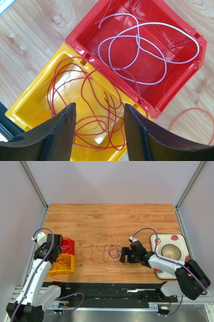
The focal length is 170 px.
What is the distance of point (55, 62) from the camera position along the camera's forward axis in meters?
0.211

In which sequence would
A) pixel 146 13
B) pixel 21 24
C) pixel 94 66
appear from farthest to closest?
pixel 21 24 > pixel 146 13 > pixel 94 66

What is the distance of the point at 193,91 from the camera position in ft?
1.017

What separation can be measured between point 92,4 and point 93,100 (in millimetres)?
162

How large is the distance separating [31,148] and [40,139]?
0.018 m

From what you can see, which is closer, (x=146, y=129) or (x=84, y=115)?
(x=146, y=129)

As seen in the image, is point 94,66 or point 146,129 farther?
point 94,66

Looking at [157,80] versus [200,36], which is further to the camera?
[157,80]

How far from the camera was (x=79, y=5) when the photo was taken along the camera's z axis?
28.4 cm

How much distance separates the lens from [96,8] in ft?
0.693

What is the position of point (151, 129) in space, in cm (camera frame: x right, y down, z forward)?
(2.4, 2.6, 8.9)

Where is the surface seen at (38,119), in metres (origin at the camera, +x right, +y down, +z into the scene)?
(-0.103, 0.058, 0.244)

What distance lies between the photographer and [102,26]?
287 millimetres

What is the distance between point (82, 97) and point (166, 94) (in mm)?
137

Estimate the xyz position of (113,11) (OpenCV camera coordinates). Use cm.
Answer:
(1.1, -11.6, 28.7)

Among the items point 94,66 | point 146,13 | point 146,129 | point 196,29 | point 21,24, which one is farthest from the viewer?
point 196,29

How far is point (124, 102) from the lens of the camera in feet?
0.726

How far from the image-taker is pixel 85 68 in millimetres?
213

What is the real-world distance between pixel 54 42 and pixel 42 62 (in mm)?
39

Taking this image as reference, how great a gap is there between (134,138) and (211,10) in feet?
1.008

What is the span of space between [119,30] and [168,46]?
0.089 meters

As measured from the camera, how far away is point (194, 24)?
304mm

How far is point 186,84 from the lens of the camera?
30.8cm
